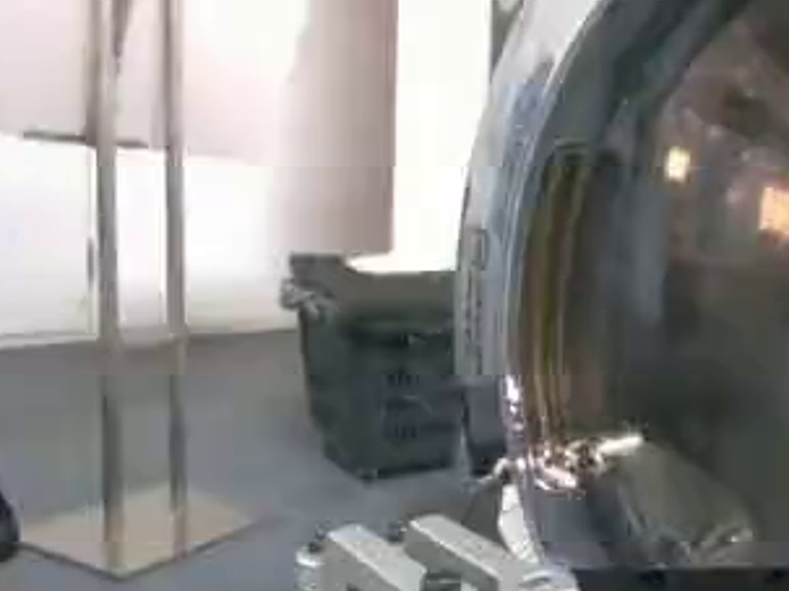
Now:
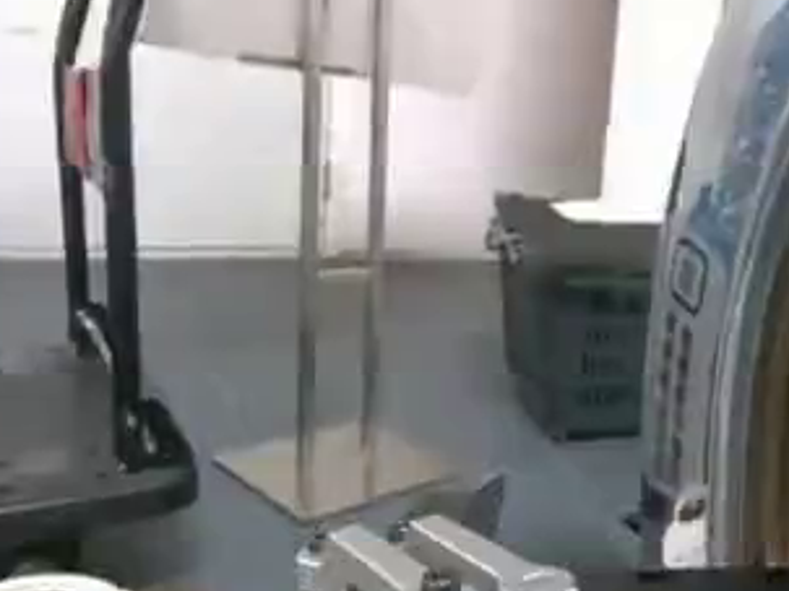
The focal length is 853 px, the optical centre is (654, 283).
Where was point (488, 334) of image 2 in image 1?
[287, 395]
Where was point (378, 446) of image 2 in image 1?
[188, 505]
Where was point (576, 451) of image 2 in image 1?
[390, 487]
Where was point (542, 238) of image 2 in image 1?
[339, 290]
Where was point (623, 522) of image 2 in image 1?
hidden
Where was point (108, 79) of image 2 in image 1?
out of view
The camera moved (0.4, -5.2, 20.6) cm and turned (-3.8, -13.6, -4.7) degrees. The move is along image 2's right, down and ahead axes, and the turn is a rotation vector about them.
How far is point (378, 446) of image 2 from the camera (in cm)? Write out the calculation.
Same point in image 1: (188, 505)
Lens distortion: small
Without the rotation = (188, 505) rotated by (3.8, 13.6, 4.7) degrees = (416, 401)
Parallax in y = 401 - 446 = -45 px
Pixels from centre = 401 - 283 = 118 px
Depth = (focal length * move down - pixels from centre * move ahead) / parallax = (853 * (-5.2) - 118 * 20.6) / (-45) = (-4435.6 - 2430.8) / (-45) = -6866.4 / (-45) = 152.6 cm
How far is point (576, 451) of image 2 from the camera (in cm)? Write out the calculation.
Same point in image 1: (390, 487)
Lens distortion: small
Without the rotation = (390, 487) rotated by (3.8, 13.6, 4.7) degrees = (590, 407)
Parallax in y = 407 - 451 = -44 px
Pixels from centre = 407 - 283 = 124 px
Depth = (focal length * move down - pixels from centre * move ahead) / parallax = (853 * (-5.2) - 124 * 20.6) / (-44) = (-4435.6 - 2554.4) / (-44) = -6990 / (-44) = 158.9 cm
